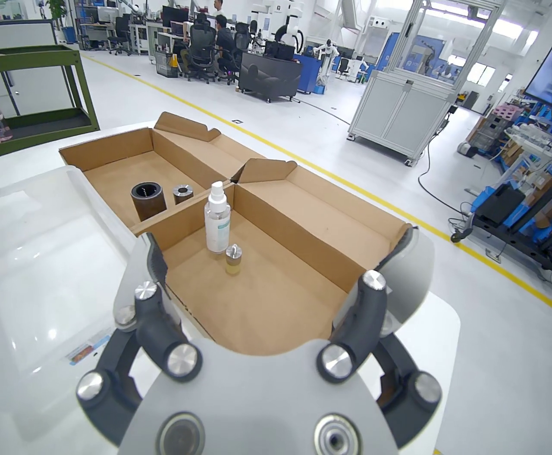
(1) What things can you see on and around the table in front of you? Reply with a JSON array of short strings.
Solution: ["cardboard boxes", "white bottle", "small jar with a metallic top", "dark cylinder", "smaller metallic cylinder", "clear plastic bin", "green cart", "office chairs"]
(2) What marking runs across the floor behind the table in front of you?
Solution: A long yellow line runs across the floor.
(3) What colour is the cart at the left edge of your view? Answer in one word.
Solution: Green
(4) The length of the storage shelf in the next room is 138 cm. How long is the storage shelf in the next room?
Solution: The storage shelf in the next room is 138 cm long.
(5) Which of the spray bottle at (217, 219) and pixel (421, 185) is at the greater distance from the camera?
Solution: pixel (421, 185)
